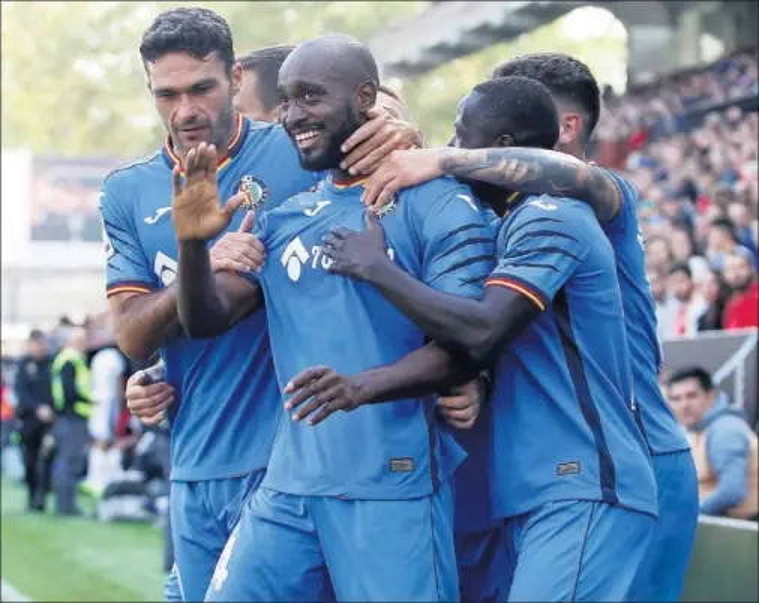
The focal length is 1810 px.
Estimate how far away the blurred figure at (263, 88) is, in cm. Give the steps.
Opposite edges: (271, 46), (256, 120)
Real span ≈ 26.9 cm
Span in the image = √((271 − 256)² + (120 − 46)²) = 76 px
Depth = focal length × real span / span in the image = 1810 × 26.9 / 76 = 640.6 cm
